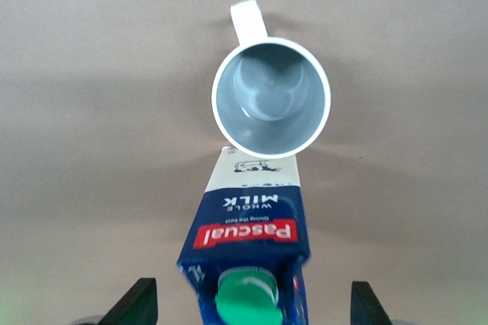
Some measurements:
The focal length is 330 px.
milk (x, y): (247, 232)
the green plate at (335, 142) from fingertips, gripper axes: can't see any green plate
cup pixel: (271, 94)
